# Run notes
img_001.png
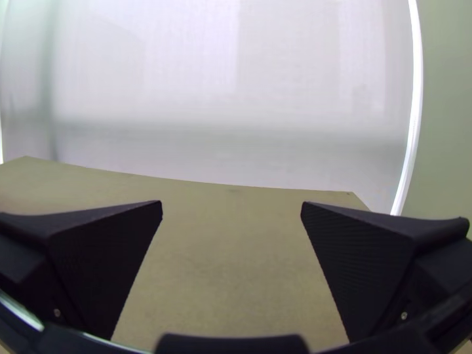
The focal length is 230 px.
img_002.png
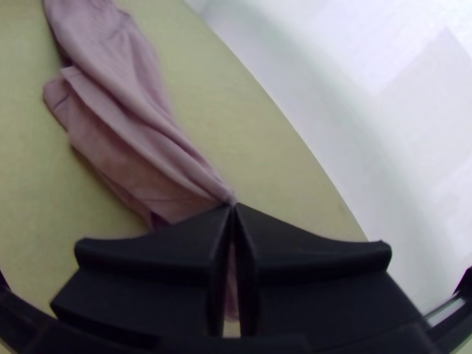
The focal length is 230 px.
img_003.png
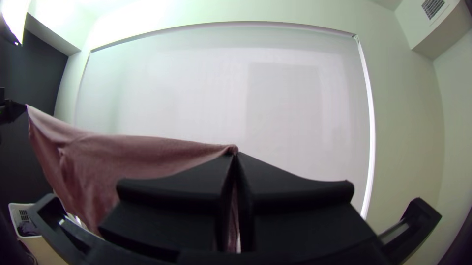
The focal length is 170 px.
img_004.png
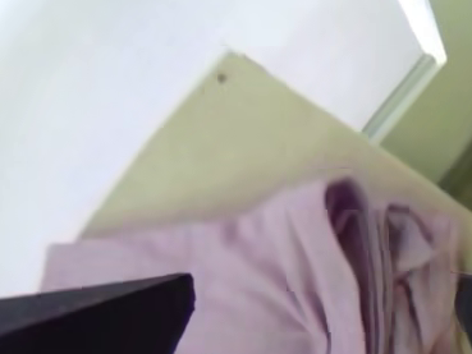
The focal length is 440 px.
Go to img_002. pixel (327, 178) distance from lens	0.471 metres
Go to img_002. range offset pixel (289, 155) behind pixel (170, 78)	0.101 metres
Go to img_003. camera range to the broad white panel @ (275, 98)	0.725 metres
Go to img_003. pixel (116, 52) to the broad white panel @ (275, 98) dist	1.052 metres
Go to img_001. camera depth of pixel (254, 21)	0.511 metres
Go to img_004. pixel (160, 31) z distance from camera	0.410 metres
